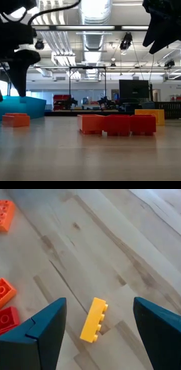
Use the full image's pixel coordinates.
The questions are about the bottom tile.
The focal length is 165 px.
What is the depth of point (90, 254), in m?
0.31
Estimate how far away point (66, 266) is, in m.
0.31
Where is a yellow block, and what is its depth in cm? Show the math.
Position in the image: (94, 320)
Opposite edges: (87, 341), (101, 299)
Size in the image = sqrt((101 - 87)^2 + (341 - 299)^2) = 44 px
True size ≈ 6.5 cm
Depth = focal length * true size / size in the image = 165 * 6.5 / 44 = 24.4 cm
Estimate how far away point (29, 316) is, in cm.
28.2
